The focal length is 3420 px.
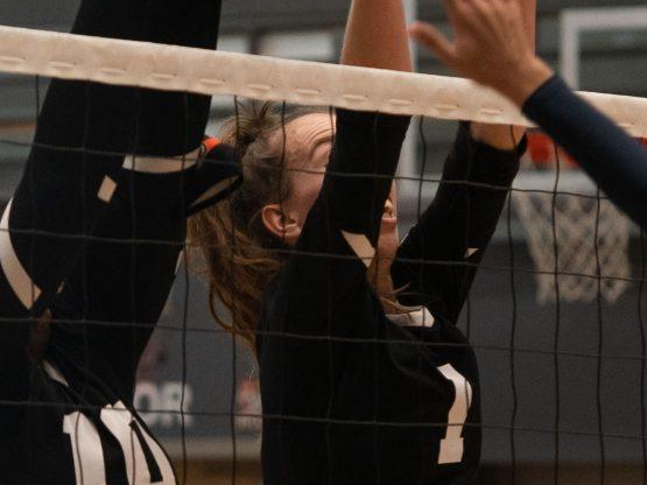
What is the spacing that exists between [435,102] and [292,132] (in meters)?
0.27

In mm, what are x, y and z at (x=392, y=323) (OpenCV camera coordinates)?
(102, 120, 5056)

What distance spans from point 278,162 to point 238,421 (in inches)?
389

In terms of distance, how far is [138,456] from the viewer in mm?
4669

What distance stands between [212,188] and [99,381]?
13.0 inches

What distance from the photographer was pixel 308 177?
17.3 feet

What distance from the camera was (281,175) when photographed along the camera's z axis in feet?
17.3

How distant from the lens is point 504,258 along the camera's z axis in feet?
48.9

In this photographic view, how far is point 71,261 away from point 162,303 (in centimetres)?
45

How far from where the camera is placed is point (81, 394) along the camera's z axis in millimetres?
4738

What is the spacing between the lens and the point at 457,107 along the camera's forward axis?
17.4 feet

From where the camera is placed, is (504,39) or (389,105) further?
(389,105)

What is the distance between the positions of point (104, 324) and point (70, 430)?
19cm

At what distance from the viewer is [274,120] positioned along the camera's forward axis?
558 cm

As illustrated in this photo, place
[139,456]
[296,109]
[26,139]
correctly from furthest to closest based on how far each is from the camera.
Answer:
1. [26,139]
2. [296,109]
3. [139,456]

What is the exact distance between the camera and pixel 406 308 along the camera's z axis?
17.1 ft

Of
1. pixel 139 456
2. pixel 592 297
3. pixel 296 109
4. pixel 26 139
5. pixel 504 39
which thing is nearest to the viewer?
pixel 504 39

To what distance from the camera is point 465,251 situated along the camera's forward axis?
214 inches

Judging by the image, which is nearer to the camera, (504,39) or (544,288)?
(504,39)

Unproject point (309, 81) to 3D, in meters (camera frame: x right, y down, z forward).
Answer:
(-0.02, -0.24, 5.13)

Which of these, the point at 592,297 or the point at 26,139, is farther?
the point at 26,139

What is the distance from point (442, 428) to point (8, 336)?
907mm

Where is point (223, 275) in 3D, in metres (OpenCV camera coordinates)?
(-0.16, 0.05, 5.39)
